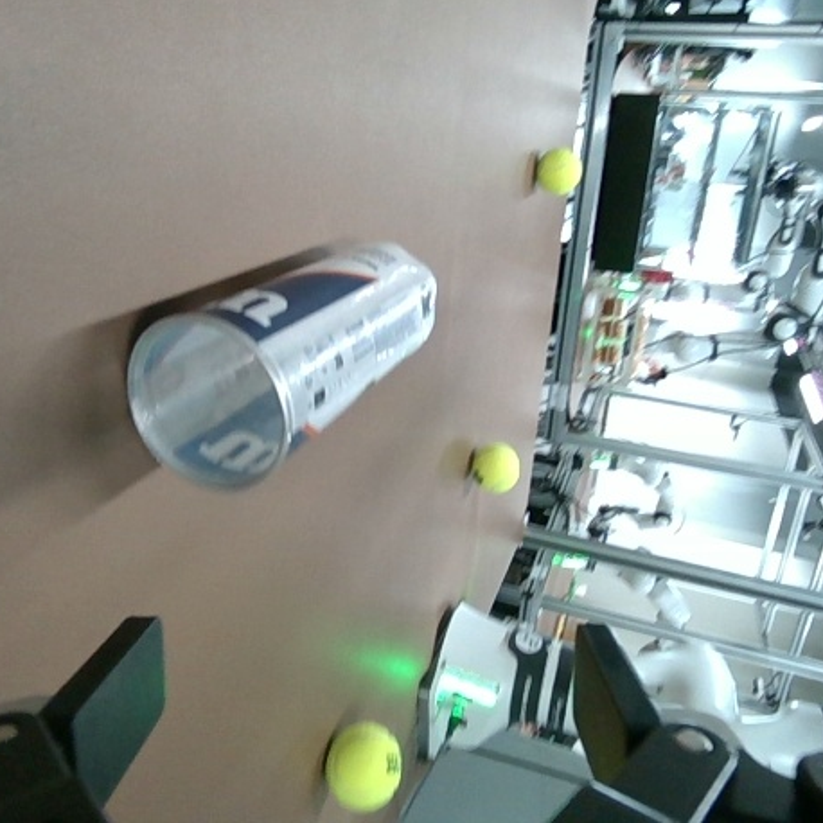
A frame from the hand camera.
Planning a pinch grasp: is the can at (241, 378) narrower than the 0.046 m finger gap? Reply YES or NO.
NO.
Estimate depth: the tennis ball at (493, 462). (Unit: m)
0.951 m.
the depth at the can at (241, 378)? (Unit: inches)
10.6 in.
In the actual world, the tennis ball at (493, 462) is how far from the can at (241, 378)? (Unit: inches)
28.0 in.
